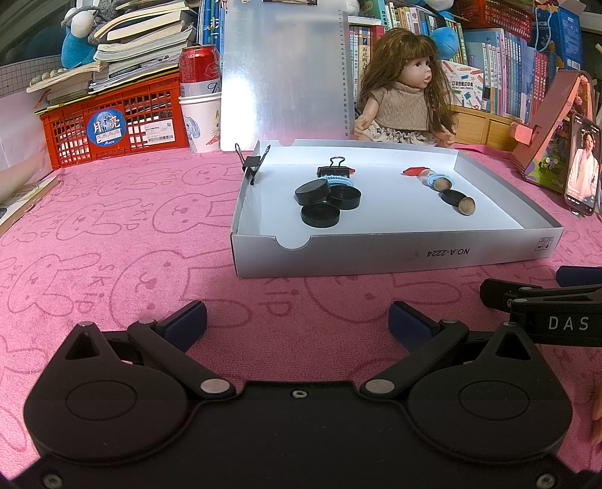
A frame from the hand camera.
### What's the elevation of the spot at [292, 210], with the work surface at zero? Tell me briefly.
Relative to the work surface, the height of the spot at [292, 210] is 0.0 inches.

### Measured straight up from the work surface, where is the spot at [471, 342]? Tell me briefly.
Relative to the work surface, the height of the spot at [471, 342] is 2.2 inches.

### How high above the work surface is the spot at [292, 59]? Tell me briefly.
Relative to the work surface, the height of the spot at [292, 59] is 5.7 inches.

